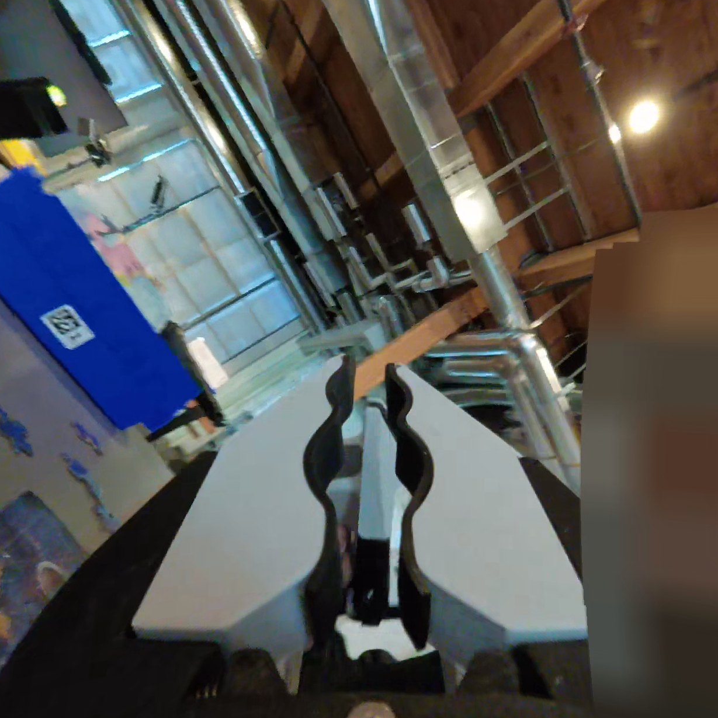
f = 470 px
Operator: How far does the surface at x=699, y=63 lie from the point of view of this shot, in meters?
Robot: 2.314
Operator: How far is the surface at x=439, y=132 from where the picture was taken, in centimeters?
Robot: 289.8
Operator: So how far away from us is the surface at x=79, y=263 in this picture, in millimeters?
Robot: 518
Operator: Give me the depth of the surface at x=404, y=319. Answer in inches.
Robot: 191.3
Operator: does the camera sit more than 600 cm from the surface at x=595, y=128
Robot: No
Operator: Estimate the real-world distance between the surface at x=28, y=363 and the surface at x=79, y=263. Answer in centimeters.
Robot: 13.3
